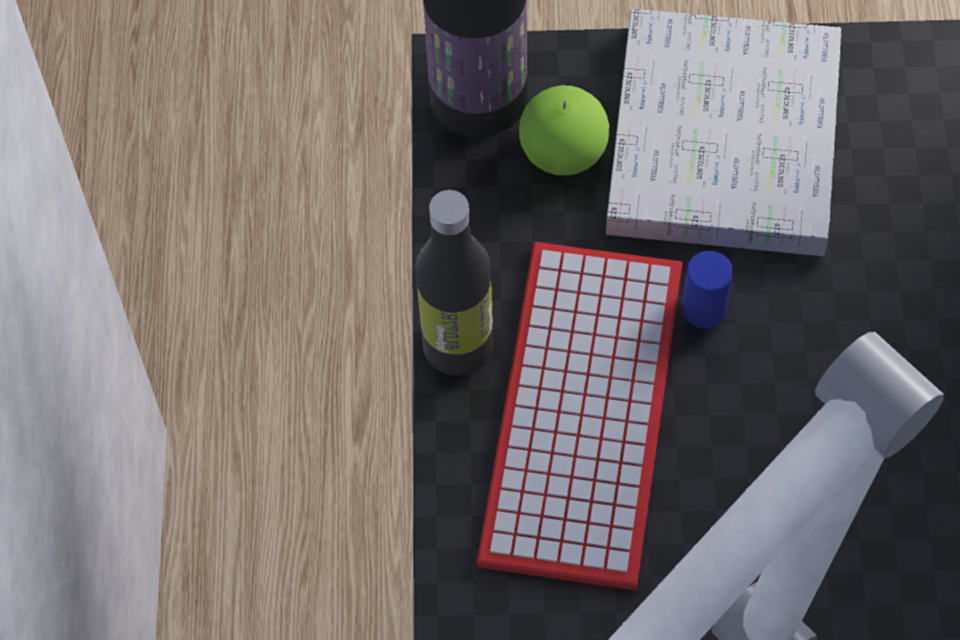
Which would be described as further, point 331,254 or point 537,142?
point 331,254

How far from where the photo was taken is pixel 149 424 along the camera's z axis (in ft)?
8.84

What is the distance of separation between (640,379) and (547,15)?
1356 mm

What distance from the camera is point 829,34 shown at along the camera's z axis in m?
1.99

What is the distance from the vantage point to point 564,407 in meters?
1.84

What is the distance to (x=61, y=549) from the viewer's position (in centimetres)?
214.5

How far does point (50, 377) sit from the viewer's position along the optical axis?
83.19 inches

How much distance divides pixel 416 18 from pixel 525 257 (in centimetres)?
125.7

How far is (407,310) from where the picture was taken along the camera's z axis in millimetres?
2903

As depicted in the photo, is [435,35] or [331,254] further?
[331,254]

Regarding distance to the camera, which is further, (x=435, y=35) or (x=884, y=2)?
(x=884, y=2)

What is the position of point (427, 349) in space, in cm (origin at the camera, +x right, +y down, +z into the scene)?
(-4.4, 2.5, 186.0)

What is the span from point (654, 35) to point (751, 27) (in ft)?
0.29

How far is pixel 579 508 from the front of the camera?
1.80 meters

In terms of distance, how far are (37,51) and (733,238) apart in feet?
4.90

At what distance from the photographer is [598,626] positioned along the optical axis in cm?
176.7

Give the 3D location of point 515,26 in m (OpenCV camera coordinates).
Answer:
(0.030, -0.247, 1.859)
